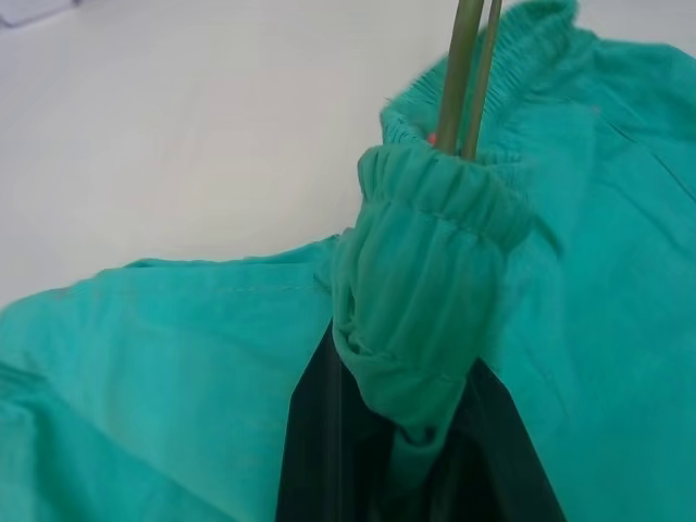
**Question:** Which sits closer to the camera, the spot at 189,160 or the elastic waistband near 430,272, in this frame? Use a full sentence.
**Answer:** The spot at 189,160 and the elastic waistband near 430,272 differ in depth, and the closer of them is the elastic waistband near 430,272.

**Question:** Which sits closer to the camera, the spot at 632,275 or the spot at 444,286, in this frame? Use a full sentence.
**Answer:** The spot at 632,275 and the spot at 444,286 differ in depth, and the closer of them is the spot at 444,286.

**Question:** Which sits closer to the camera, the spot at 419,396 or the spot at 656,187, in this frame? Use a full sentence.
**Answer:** The spot at 419,396 and the spot at 656,187 differ in depth, and the closer of them is the spot at 419,396.

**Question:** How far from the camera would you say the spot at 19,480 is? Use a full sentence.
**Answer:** The spot at 19,480 is at a depth of 6.0 inches.

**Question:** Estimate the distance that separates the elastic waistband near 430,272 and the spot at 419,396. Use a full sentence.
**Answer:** In the real scene, the elastic waistband near 430,272 and the spot at 419,396 are separated by 0.7 inches, point to point.

